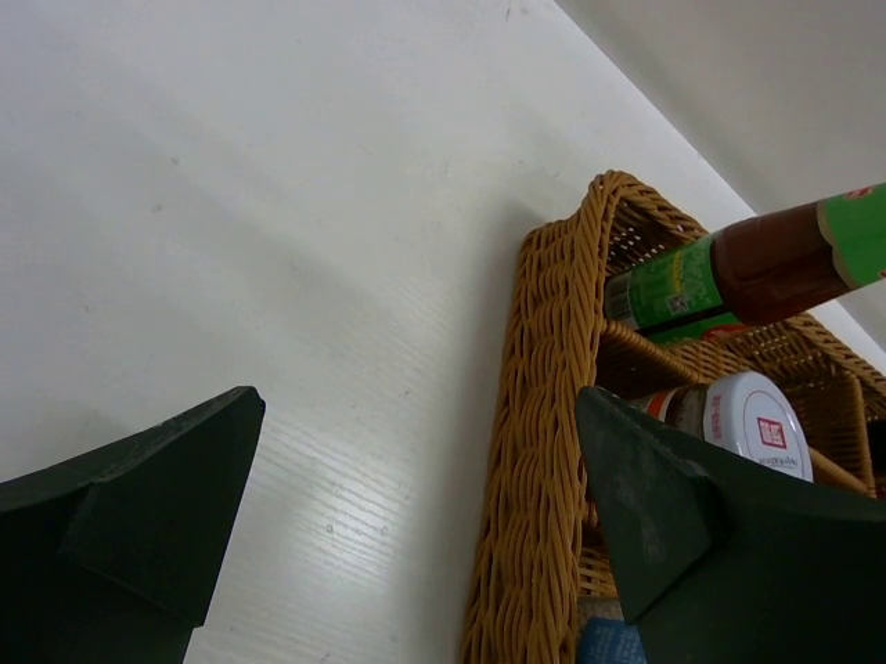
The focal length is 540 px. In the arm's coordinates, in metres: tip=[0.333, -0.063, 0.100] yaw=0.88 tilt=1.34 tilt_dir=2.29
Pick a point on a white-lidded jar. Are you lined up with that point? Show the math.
White-lidded jar: at (741, 415)
Spot straight below the gripper: (299, 452)
Error right in the image ≈ 0.137 m
Error up in the image ≈ 0.011 m
Image right, in the arm's axes = (cos(yaw), sin(yaw)) = (cos(0.88), sin(0.88)) = (0.637, 0.771)
Image up, in the arm's axes = (-sin(yaw), cos(yaw)) = (-0.771, 0.637)
Move = error right × image right + error up × image up = 0.137 × (0.637, 0.771) + 0.011 × (-0.771, 0.637) = (0.079, 0.113) m
Goal = tip + move = (0.333, -0.063) + (0.079, 0.113) = (0.412, 0.050) m
Distance to move = √(0.079² + 0.113²) = 0.138 m
Lined up (within 0.02 m)? 0.138 ≥ 0.02, so no
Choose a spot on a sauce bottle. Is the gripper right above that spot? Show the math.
Sauce bottle: at (748, 269)
Spot straight below the gripper: (299, 452)
Error right in the image ≈ 0.163 m
Error up in the image ≈ 0.083 m
Image right, in the arm's axes = (cos(yaw), sin(yaw)) = (cos(0.88), sin(0.88)) = (0.637, 0.771)
Image up, in the arm's axes = (-sin(yaw), cos(yaw)) = (-0.771, 0.637)
Move = error right × image right + error up × image up = 0.163 × (0.637, 0.771) + 0.083 × (-0.771, 0.637) = (0.040, 0.179) m
Goal = tip + move = (0.333, -0.063) + (0.040, 0.179) = (0.373, 0.116) m
Distance to move = √(0.040² + 0.179²) = 0.183 m
Lined up (within 0.02 m)? 0.183 ≥ 0.02, so no
